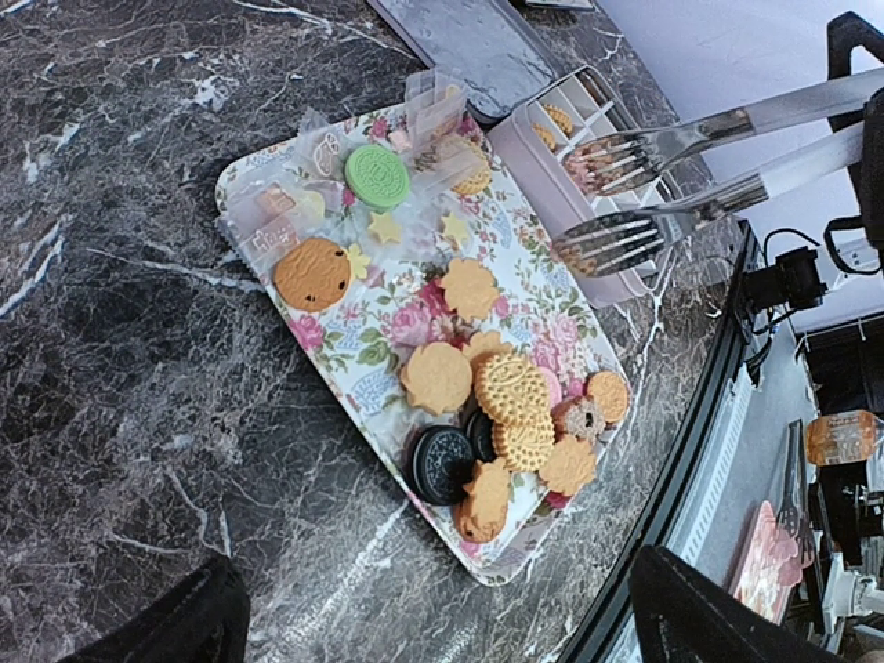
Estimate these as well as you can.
Counting pixel rows from the top of the image, which of the tan cookie near (311, 276) or the green round cookie near (376, 173) has the lower row index? Answer in JSON.
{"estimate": "the green round cookie"}
With y measured downward from the top of the image, whose center has the lower y number, the green round cookie near (376, 173) or the tan cookie near (311, 276)? Answer in JSON.
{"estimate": "the green round cookie"}
